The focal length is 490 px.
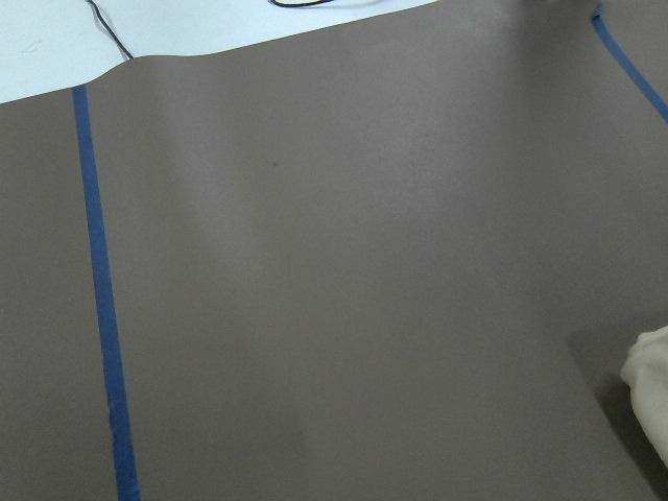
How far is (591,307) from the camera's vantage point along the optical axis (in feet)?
0.919

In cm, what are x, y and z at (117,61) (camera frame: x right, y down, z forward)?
(-23.2, -20.6, 51.8)

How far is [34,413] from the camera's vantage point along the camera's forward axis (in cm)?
25.6

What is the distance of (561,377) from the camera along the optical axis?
0.861 ft

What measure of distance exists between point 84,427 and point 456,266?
0.735ft

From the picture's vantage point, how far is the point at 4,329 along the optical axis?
27.7 cm

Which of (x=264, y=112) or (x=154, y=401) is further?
(x=264, y=112)

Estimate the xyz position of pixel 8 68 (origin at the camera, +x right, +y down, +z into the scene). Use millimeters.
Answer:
(-346, -197, 512)

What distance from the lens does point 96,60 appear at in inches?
20.39

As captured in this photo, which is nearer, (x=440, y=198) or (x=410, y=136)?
(x=440, y=198)

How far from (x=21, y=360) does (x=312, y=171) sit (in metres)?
0.204

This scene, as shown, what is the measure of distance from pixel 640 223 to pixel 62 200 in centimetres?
37.0

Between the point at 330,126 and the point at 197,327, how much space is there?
0.541 ft

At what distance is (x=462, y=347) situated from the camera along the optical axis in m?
0.270

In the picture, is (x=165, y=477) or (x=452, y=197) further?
(x=452, y=197)

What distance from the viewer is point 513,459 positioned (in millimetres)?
244

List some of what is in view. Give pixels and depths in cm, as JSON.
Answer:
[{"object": "cloth", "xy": [649, 378], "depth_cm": 26.0}]

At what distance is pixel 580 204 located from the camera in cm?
31.2
